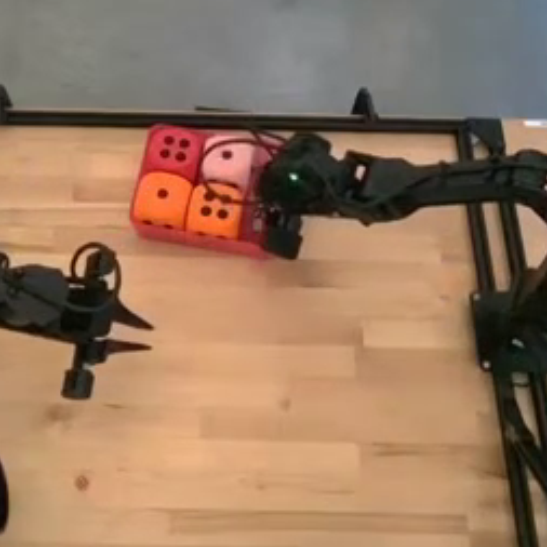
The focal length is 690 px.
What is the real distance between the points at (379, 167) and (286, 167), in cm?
11.5
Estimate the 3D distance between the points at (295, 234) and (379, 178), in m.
0.19
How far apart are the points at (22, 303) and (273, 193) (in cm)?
40.0
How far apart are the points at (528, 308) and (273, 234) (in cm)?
35.0
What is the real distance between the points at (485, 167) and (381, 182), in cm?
12.7
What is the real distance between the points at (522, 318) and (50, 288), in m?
0.63
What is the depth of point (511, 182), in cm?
71.7
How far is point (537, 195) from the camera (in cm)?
70.8
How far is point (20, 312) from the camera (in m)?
0.70
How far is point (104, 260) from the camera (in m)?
0.83
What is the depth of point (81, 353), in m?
0.81
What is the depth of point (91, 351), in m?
0.80
